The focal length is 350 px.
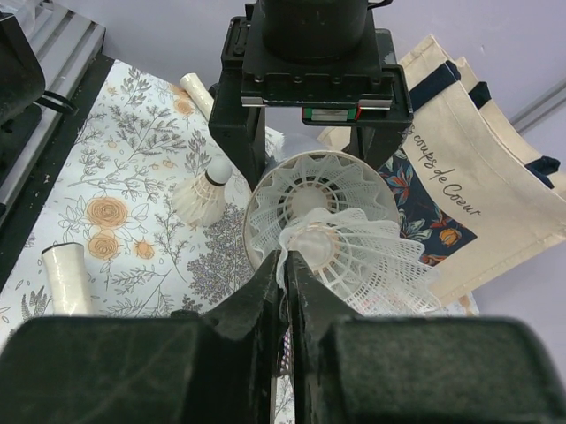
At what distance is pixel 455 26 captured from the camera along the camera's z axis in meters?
0.524

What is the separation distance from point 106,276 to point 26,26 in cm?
35.1

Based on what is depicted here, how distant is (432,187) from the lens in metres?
0.441

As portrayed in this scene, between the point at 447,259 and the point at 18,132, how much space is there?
1.755 ft

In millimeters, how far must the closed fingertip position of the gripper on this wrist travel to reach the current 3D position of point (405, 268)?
55

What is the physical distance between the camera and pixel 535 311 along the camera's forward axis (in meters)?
0.573

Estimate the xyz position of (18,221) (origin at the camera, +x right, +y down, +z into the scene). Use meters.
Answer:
(-0.247, 0.005, 0.315)

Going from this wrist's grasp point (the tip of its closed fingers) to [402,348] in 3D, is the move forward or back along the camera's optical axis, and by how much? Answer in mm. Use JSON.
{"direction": "back", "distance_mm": 117}

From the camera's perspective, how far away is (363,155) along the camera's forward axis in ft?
0.696

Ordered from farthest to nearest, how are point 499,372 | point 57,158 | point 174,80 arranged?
point 174,80, point 57,158, point 499,372

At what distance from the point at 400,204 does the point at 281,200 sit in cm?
35.3

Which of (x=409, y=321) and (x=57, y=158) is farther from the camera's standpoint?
(x=57, y=158)

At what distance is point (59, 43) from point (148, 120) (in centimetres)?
15.2

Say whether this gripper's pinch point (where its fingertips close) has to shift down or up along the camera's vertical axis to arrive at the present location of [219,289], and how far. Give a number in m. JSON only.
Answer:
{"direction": "down", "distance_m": 0.062}

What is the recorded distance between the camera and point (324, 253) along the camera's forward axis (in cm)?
15.8

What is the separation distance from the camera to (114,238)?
352 mm

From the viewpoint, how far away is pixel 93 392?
3.0cm

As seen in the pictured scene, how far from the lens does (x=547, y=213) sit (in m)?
0.379

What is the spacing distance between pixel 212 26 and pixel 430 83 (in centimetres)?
32.7

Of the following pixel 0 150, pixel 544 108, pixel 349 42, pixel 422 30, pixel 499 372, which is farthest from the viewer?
pixel 544 108

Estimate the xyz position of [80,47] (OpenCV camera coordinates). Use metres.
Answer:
(-0.282, -0.232, 0.470)

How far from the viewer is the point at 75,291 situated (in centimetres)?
26.6

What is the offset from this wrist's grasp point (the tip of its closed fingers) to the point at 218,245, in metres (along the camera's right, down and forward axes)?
(-0.079, 0.016, 0.266)

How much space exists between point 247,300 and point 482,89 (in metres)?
0.621

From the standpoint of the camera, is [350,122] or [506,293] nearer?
[350,122]

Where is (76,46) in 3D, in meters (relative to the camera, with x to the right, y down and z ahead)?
(-0.286, -0.231, 0.466)

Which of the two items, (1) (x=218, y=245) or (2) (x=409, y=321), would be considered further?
(1) (x=218, y=245)
